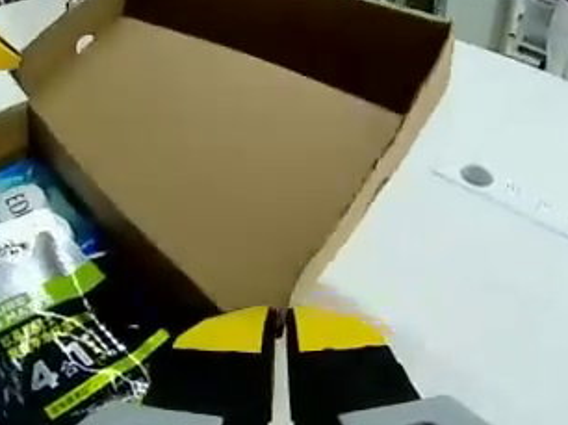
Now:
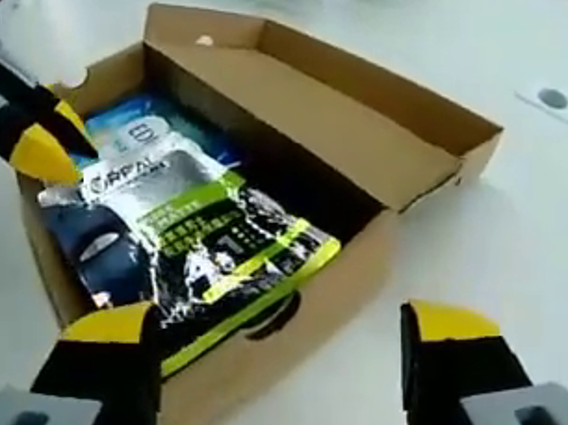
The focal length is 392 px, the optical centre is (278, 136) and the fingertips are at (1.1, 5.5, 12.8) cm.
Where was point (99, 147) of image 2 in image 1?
out of view
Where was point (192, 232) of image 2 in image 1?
[39, 333]
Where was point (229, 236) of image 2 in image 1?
[78, 343]
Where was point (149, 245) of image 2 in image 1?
out of view
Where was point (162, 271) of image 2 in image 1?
[5, 375]
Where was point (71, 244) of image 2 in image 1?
out of view
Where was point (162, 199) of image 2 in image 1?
[16, 289]
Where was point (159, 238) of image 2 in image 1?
[4, 336]
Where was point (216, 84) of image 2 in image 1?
[86, 159]
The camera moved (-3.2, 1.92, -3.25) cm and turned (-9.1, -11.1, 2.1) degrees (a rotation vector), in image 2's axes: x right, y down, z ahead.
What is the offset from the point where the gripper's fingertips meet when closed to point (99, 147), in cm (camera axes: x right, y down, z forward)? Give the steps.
In image 1: out of view, so can't triangulate
Depth by eye: about 32.6 cm
Right of the camera: about -16.1 cm
Down from the camera: about 1.0 cm
Offset = (right, down, depth) - fingertips = (-16.1, 1.0, 32.6) - (1.1, 5.5, 12.8) = (-17.2, -4.5, 19.8) cm
Between the fingers? no
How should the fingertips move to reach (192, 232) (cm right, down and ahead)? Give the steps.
In image 1: (39, 333)
Lens distortion: too large to triangulate
Depth by eye: about 20.9 cm
Right of the camera: about -4.8 cm
Down from the camera: about 5.3 cm
Offset = (right, down, depth) - fingertips = (-4.8, 5.3, 20.9) - (1.1, 5.5, 12.8) = (-5.9, -0.2, 8.1) cm
Between the fingers? no
